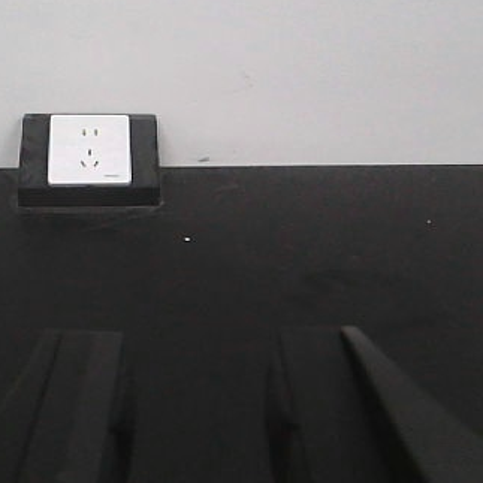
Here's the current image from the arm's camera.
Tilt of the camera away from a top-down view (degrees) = 56
